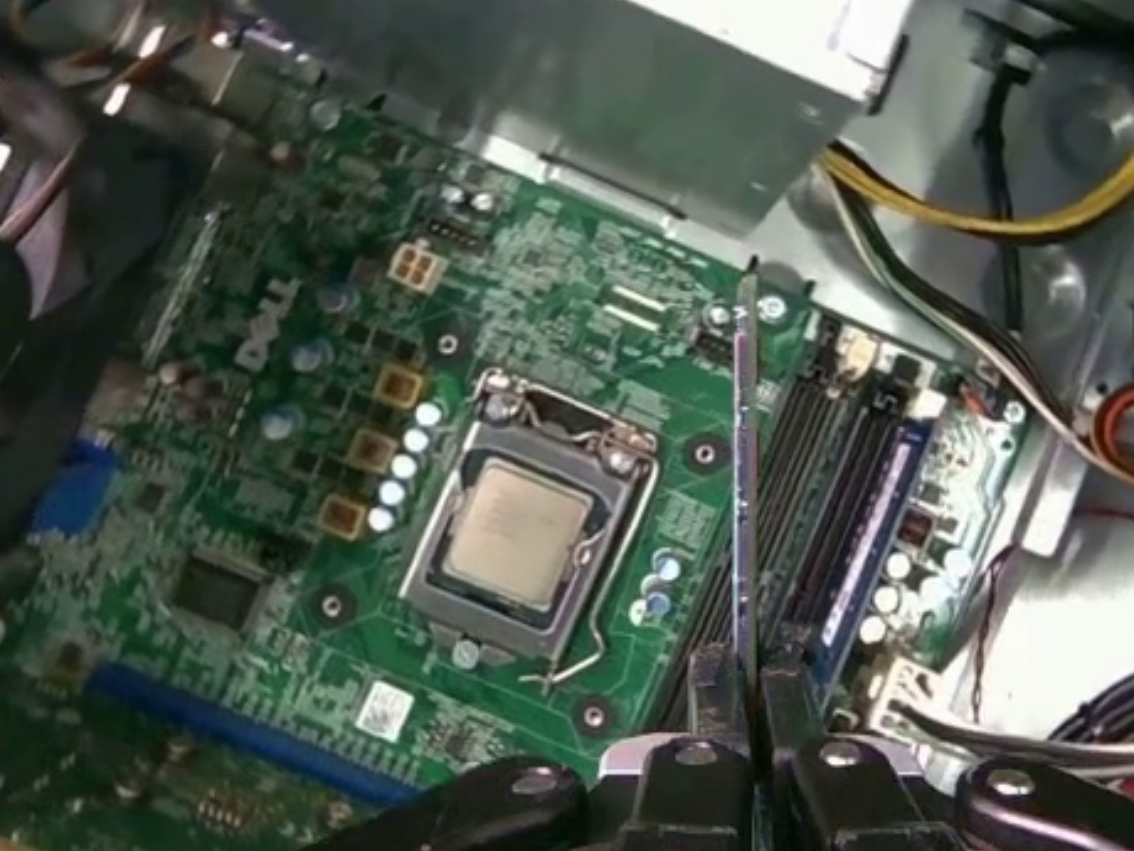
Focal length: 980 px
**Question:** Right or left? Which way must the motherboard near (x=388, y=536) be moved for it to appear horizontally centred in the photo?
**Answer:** Right

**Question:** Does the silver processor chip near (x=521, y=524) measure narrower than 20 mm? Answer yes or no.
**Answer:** No

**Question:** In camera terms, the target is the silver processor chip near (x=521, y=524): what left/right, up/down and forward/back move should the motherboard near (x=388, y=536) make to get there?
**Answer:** Right 36 mm, up 4 mm, back 4 mm

